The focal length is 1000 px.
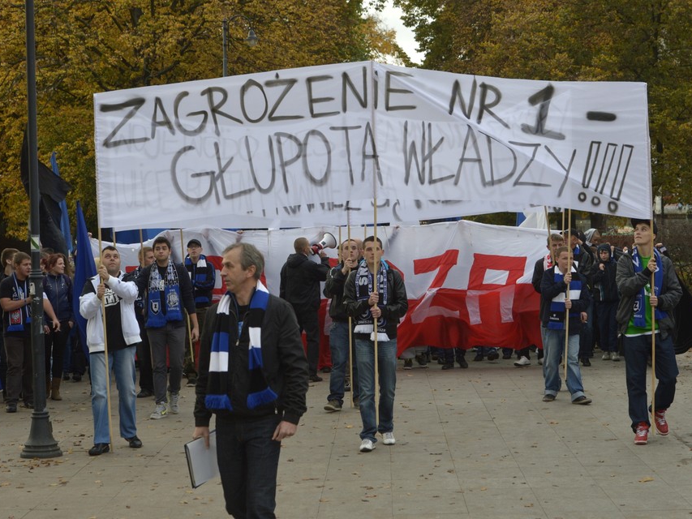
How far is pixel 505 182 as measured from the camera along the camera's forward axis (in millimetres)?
9352

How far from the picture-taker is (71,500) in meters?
7.47

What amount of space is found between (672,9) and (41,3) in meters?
18.0

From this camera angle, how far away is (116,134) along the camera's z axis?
9199 millimetres

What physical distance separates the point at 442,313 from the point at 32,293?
24.2ft

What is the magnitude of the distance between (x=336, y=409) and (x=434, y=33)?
120 feet

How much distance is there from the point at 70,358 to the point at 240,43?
15.5 metres

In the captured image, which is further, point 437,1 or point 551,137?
point 437,1

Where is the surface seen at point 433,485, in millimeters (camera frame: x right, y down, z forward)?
(670, 1728, 7649)

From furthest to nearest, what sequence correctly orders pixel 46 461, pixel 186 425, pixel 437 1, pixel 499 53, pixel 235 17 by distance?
pixel 437 1 → pixel 499 53 → pixel 235 17 → pixel 186 425 → pixel 46 461

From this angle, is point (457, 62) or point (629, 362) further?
point (457, 62)

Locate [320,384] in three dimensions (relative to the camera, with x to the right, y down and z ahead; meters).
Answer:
(-0.35, 1.72, 13.74)

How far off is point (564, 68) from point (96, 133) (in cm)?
2408

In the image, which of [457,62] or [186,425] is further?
[457,62]

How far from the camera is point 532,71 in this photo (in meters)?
32.3

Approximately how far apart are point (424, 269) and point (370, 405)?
6.98 m

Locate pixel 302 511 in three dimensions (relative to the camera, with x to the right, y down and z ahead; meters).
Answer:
(-0.31, 1.76, 7.01)

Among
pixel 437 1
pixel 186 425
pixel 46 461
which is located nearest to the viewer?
pixel 46 461

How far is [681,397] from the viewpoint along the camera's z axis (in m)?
11.6

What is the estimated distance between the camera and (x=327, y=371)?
49.2 feet

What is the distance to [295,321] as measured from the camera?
5.48 m

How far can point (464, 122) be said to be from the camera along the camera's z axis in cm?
933

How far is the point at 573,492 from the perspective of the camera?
7316mm
